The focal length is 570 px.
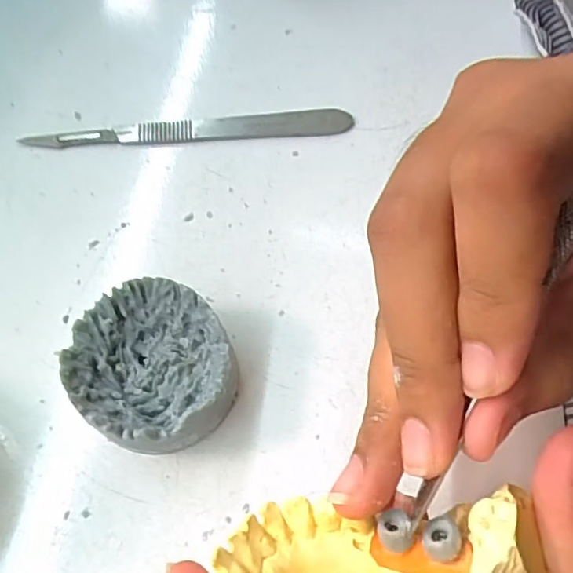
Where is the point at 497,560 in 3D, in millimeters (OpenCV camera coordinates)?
(38, 50, 104)

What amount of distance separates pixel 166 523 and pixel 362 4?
0.822 feet

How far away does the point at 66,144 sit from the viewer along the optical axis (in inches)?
9.47

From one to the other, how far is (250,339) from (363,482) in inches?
3.78

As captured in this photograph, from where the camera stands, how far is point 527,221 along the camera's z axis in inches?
3.62

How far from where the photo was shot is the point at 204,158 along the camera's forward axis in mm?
240

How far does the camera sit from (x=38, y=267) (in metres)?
0.216

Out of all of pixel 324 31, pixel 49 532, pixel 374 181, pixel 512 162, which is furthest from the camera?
pixel 324 31

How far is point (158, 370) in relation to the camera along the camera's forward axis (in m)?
0.189

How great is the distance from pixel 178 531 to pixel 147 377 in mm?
49

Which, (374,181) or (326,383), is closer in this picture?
(326,383)

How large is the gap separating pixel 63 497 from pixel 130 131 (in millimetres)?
147

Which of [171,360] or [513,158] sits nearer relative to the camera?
[513,158]

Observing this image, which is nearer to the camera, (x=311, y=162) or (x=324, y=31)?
(x=311, y=162)

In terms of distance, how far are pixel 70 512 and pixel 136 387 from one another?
0.043 meters

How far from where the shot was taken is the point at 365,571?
121 millimetres

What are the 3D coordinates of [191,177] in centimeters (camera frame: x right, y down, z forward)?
(-4.0, -4.5, 23.6)

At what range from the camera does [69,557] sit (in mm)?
174

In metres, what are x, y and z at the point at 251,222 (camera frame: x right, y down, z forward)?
(-0.014, -0.026, 0.227)

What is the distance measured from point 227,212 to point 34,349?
0.288ft

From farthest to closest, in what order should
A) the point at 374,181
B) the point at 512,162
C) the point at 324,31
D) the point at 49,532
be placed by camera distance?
the point at 324,31, the point at 374,181, the point at 49,532, the point at 512,162

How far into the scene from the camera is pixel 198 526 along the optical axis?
0.178 metres

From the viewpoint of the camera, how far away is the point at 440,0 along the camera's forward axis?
0.951ft
